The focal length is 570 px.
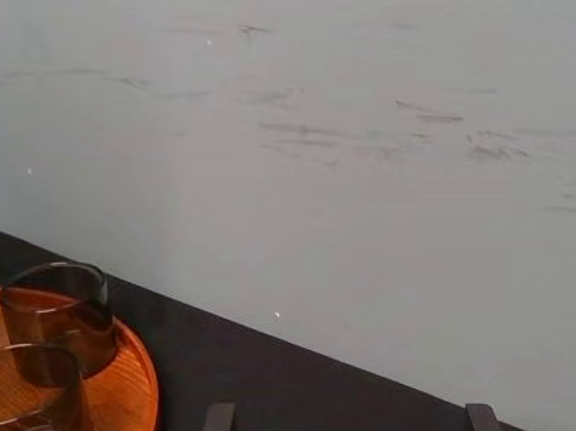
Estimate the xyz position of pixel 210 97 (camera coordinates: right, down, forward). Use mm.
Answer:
(-55, -85, 423)

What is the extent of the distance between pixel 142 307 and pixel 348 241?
20.5cm

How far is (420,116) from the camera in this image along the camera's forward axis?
0.338m

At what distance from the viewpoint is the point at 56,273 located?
0.414 m

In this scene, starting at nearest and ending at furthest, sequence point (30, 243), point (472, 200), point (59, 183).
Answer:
point (472, 200) → point (59, 183) → point (30, 243)

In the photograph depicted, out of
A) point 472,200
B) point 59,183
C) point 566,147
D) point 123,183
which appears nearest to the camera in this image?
point 566,147

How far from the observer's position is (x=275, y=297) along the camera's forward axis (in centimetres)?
44.1

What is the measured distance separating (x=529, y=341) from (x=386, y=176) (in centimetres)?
13.8

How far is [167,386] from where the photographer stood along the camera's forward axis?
39.1 centimetres

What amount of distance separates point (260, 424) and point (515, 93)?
9.88 inches

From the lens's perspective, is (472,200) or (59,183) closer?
(472,200)

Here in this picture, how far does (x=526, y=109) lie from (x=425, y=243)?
103 millimetres

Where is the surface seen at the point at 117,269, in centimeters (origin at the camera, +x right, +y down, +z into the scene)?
(-16.0, 5.2, 54.3)

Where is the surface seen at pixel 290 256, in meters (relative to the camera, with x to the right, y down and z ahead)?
(0.003, 0.031, 0.422)

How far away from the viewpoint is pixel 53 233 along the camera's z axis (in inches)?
23.22

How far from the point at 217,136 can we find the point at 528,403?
0.286 m

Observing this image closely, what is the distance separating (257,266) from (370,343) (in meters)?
0.107

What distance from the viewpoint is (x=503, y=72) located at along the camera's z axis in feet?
1.003

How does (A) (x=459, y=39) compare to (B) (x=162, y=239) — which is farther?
(B) (x=162, y=239)

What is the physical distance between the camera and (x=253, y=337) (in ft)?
1.472

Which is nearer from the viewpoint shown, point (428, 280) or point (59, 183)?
point (428, 280)

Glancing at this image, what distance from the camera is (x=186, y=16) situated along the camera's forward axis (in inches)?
16.29

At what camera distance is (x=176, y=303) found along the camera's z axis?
500 millimetres
